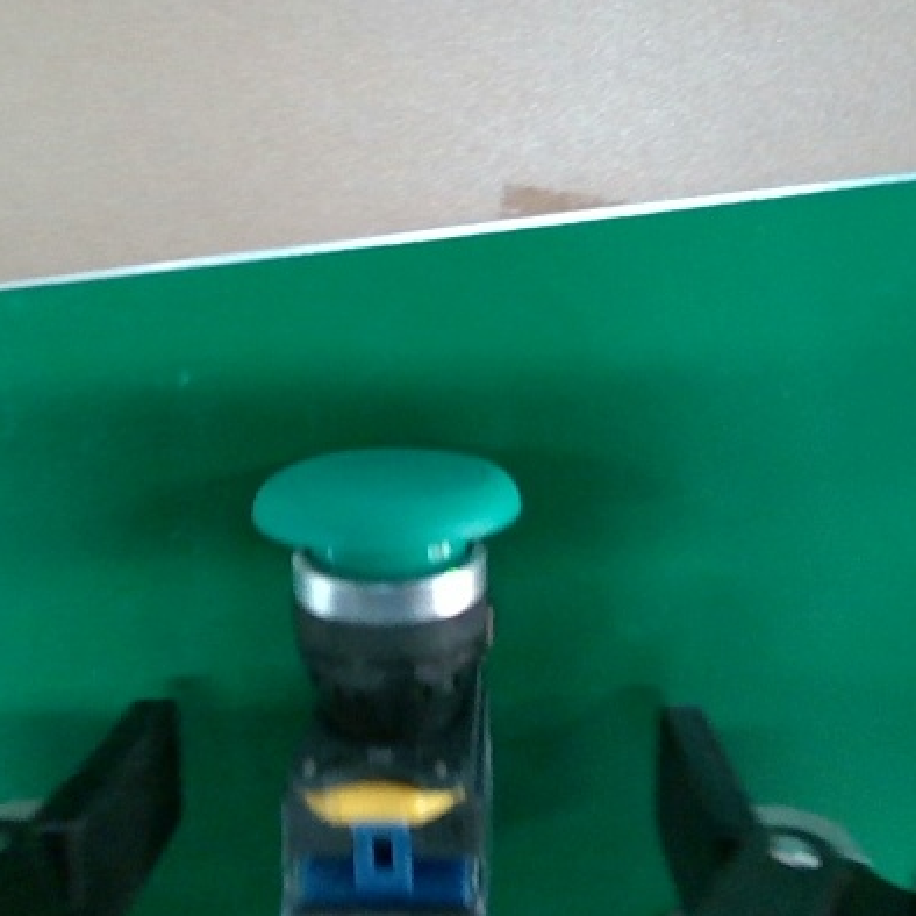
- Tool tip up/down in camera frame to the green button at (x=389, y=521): Up.
